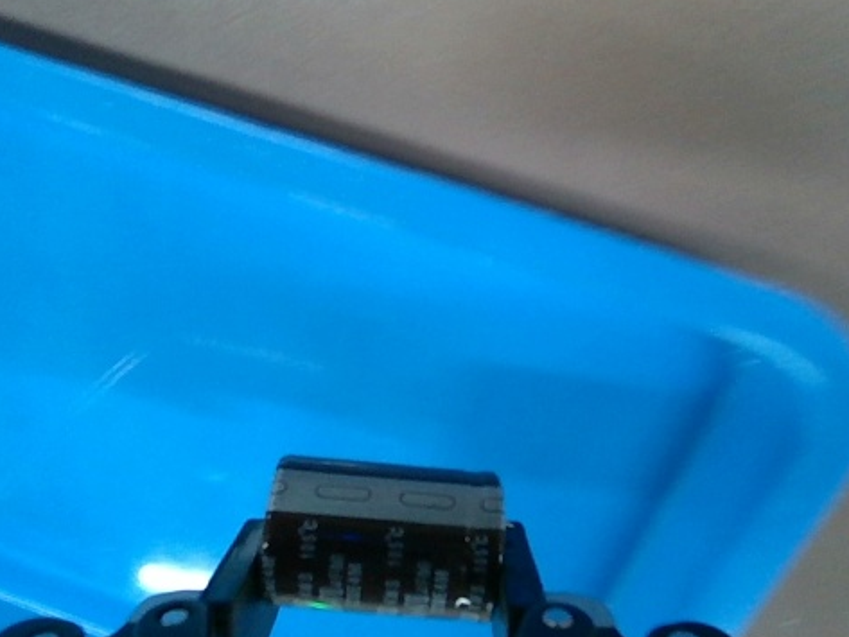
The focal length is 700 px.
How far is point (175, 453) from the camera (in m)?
0.24
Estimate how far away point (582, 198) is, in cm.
18.1
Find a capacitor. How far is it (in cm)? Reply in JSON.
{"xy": [385, 541], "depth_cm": 12.9}
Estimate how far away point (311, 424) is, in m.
0.23
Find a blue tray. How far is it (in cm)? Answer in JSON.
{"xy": [79, 329], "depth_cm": 22.8}
